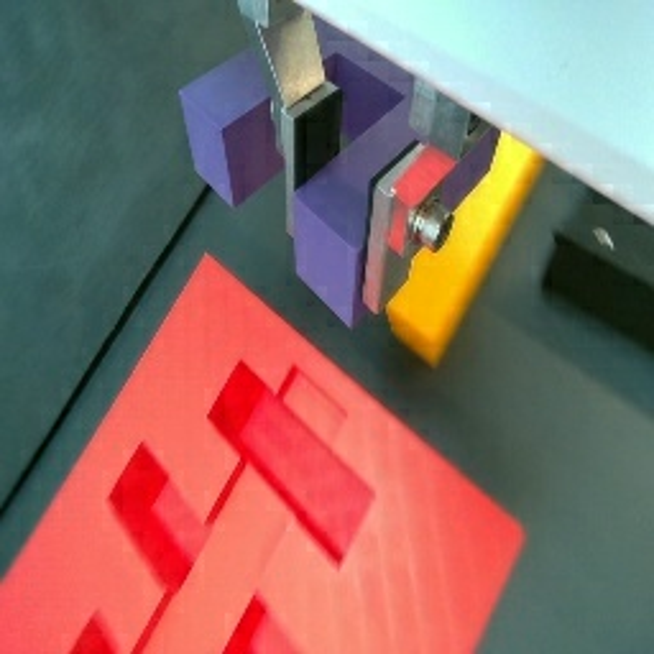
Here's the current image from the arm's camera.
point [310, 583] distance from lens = 201 mm.
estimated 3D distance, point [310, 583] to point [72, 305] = 265 mm.
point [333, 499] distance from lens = 256 mm.
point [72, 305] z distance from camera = 332 mm.
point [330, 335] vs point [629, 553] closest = Point [629, 553].
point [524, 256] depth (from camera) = 276 mm.
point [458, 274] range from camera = 246 mm.
